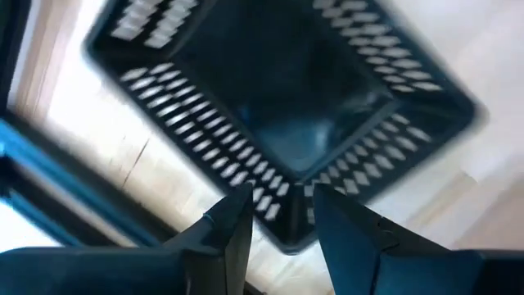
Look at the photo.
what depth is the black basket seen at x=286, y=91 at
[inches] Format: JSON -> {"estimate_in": 6.7}
